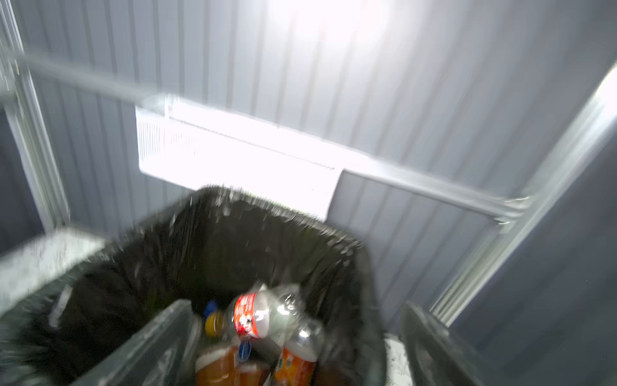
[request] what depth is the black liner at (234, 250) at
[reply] Around 424 mm.
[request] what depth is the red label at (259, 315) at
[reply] Around 319 mm.
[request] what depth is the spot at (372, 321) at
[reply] Around 228 mm.
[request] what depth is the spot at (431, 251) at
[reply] Around 535 mm.
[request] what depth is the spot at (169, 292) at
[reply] Around 339 mm.
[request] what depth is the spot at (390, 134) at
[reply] Around 443 mm.
